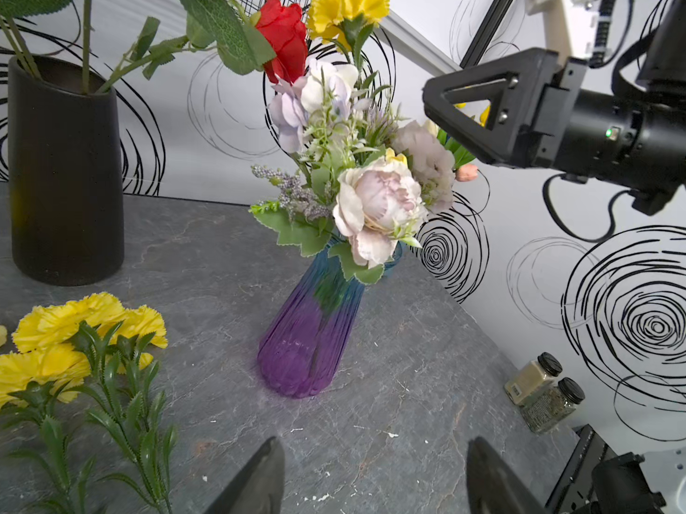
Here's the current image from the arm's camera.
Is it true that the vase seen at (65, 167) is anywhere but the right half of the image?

yes

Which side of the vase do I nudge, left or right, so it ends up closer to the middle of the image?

left

